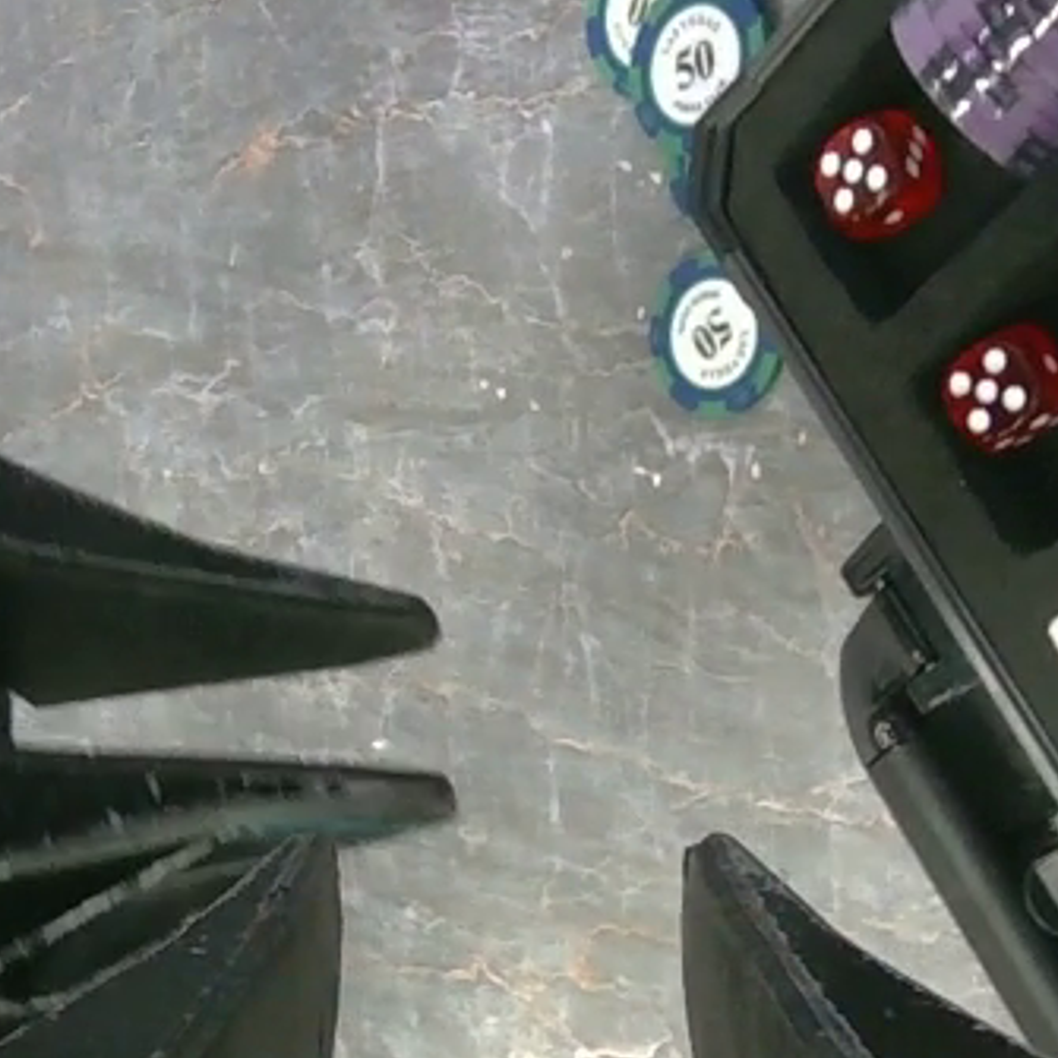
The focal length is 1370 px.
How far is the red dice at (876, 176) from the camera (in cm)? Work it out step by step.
Physical size ≈ 2.2 cm
Endpoints: (822, 198), (937, 152)
Apparent size = √((937 − 822)² + (198 − 152)²) = 124 px
Distance from the camera = focal length × physical size / apparent size = 1370 × 2.2 / 124 = 24.3 cm
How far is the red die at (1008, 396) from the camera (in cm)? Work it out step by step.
Physical size ≈ 2.0 cm
Endpoints: (980, 339), (1030, 438)
Apparent size = √((1030 − 980)² + (438 − 339)²) = 111 px
Distance from the camera = focal length × physical size / apparent size = 1370 × 2.0 / 111 = 24.7 cm
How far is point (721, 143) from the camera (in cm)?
26.9
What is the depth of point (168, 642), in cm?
22.5
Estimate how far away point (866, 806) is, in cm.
33.6
